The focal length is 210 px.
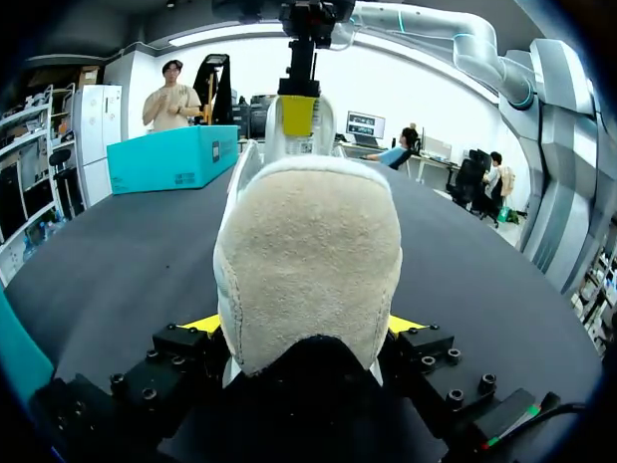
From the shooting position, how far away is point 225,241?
0.225 feet

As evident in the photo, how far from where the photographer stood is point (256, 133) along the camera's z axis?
2.46 meters

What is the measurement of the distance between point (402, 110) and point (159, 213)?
3.59 m

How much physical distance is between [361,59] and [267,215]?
3.61 m

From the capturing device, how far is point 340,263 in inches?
2.66

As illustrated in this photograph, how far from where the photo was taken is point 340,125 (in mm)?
2835

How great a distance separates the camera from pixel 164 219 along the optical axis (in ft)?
0.90

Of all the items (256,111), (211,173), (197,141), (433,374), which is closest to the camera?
(433,374)

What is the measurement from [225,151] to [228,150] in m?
0.03

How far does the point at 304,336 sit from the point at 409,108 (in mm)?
3747

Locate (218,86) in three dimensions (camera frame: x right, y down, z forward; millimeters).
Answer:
(-1005, -1659, 1813)

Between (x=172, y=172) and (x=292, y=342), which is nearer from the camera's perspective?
(x=292, y=342)

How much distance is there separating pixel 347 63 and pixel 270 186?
11.464 feet

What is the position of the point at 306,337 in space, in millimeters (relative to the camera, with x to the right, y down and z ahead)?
(-1, 37, 67)

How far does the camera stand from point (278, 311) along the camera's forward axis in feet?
0.22

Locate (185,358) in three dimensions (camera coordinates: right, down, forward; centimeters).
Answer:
(-4.6, 4.8, 5.8)

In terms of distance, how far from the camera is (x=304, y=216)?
6.5 cm

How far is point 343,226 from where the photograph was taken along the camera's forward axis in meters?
0.07

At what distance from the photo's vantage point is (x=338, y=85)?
255.0 centimetres

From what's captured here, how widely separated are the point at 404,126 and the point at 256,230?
3635mm

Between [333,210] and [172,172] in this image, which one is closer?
[333,210]

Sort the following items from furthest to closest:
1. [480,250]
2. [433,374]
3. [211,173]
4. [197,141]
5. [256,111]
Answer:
[256,111] > [211,173] > [197,141] > [480,250] > [433,374]

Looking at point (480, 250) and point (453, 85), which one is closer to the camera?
point (480, 250)
